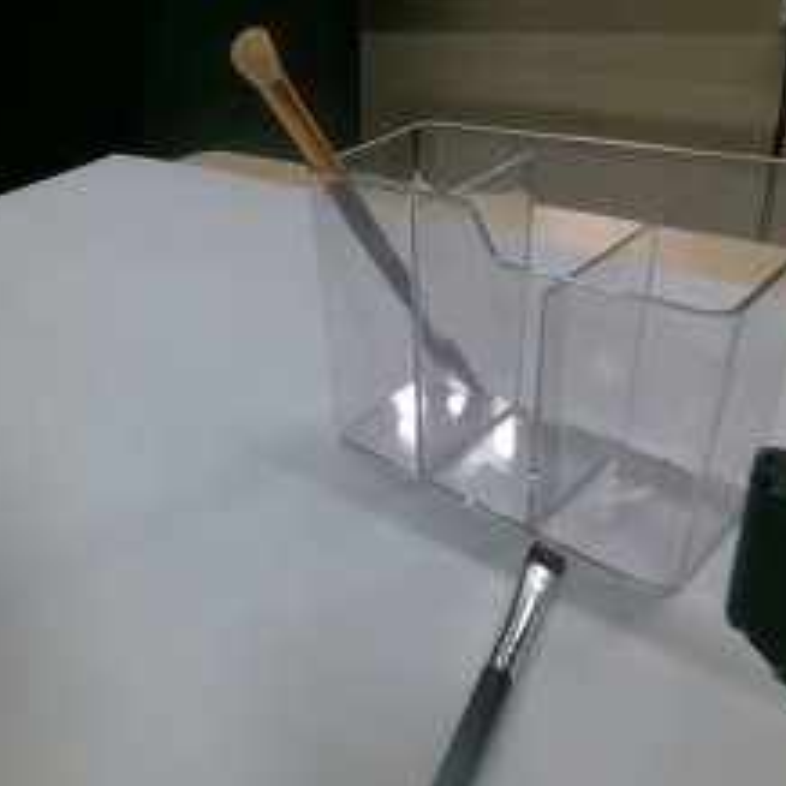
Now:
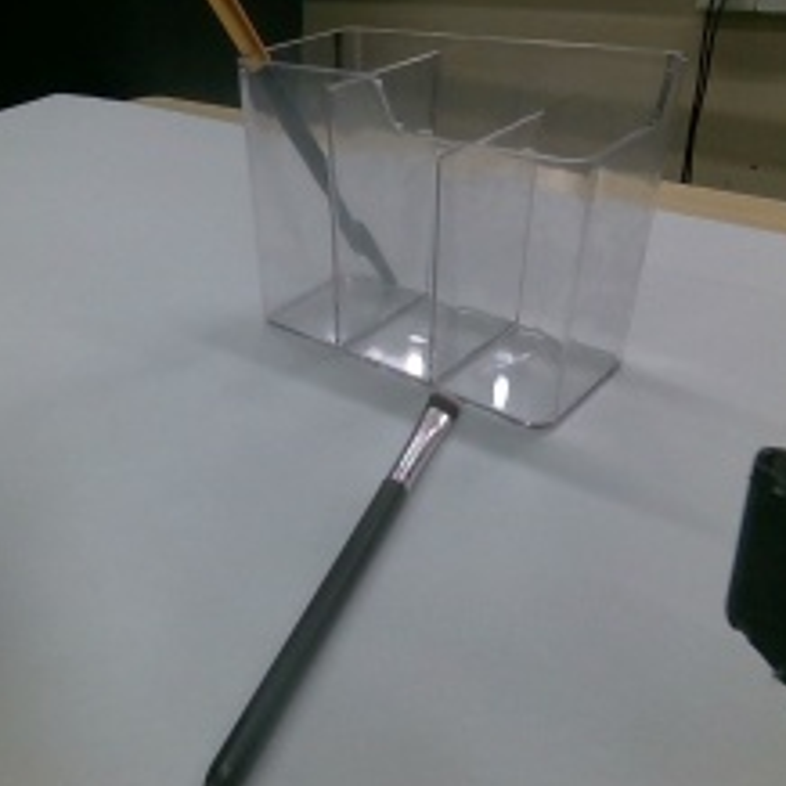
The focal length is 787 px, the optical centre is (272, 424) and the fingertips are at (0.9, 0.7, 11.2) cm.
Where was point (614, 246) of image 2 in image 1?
[756, 392]
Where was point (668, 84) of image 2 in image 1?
out of view
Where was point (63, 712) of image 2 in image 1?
out of view
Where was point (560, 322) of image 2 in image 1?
[693, 465]
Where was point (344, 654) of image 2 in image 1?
out of view
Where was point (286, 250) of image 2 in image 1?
[361, 354]
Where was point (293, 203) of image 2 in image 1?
[369, 307]
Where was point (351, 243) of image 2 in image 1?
[437, 362]
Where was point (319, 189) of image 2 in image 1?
[400, 308]
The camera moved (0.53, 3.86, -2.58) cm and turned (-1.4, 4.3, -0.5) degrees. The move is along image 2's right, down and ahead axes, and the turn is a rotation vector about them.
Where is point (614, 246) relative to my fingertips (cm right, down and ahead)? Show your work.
Same point in image 1: (756, 392)
Lens distortion: small
Without the rotation = (756, 392) rotated by (1.4, -4.3, 0.5) degrees = (679, 378)
Shift in y = 378 − 246 = 132 px
Pixels from centre = 378 − 424 = -46 px
Depth = (focal length × move down − pixels from centre × move ahead) ÷ shift = (787 × 3.86 − (-46) × (-2.58)) ÷ 132 = (3037.82 − 118.68) ÷ 132 = 2919.14 ÷ 132 = 22.1 cm
Right of the camera = (x − centre x) × depth ÷ focal length = (614 − 272) × 22.1 ÷ 787 = 9.6 cm
Down from the camera = (y − centre y) × depth ÷ focal length = (246 − 424) × 22.1 ÷ 787 = -5.0 cm
From the fingertips = (right, down, depth) − fingertips = (9.6, -5.0, 22.1) − (0.9, 0.7, 11.2) = (8.7, -5.7, 10.9) cm
Would the fingertips close on that exact spot? no
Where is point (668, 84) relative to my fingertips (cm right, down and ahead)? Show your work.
Same point in image 1: out of view, so can't triangulate
Depth by eye ≈ 21.3 cm
Right of the camera = (x − centre x) × depth ÷ focal length = (668 − 272) × 21.3 ÷ 787 = 10.7 cm
Down from the camera = (y − centre y) × depth ÷ focal length = (84 − 424) × 21.3 ÷ 787 = -9.2 cm
From the fingertips = (right, down, depth) − fingertips = (10.7, -9.2, 21.3) − (0.9, 0.7, 11.2) = (9.8, -9.9, 10.1) cm
Would the fingertips close on that exact spot? no
